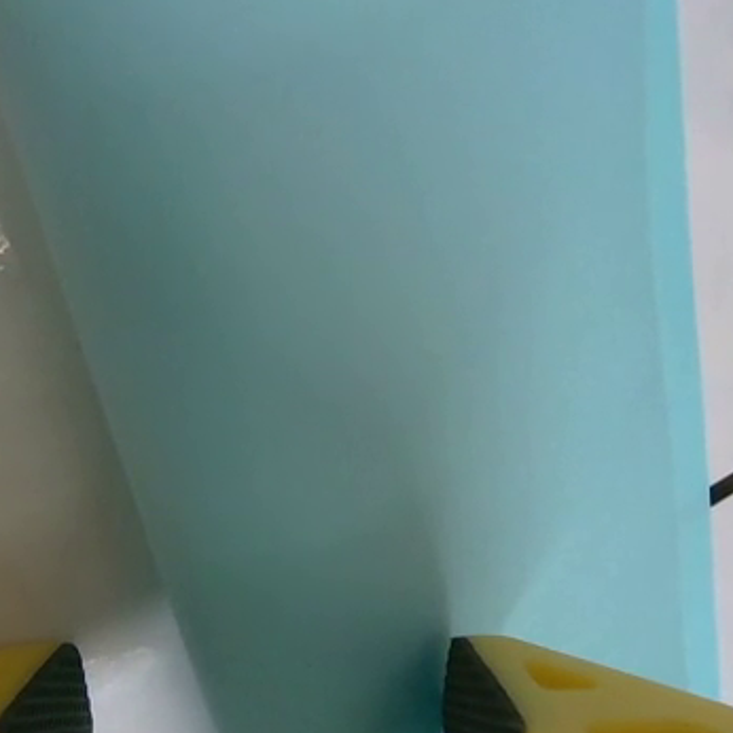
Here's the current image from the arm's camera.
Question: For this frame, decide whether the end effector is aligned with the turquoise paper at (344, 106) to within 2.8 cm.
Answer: Nope.

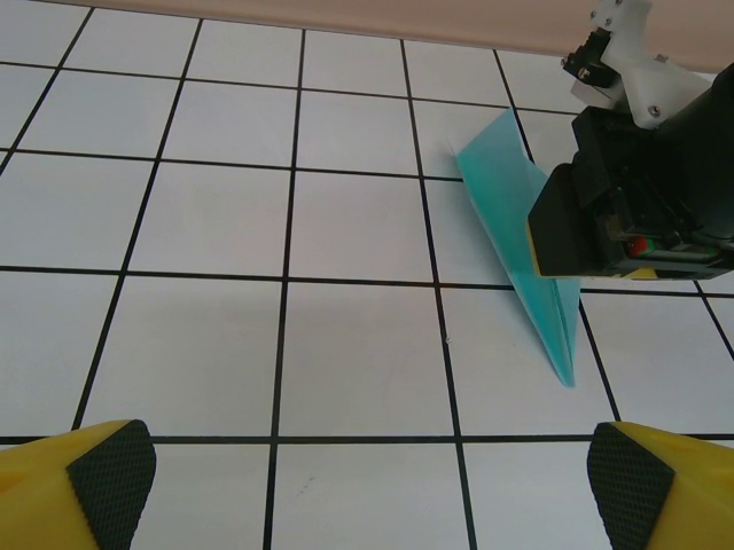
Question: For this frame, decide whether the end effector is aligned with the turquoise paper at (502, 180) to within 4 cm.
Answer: Nope.

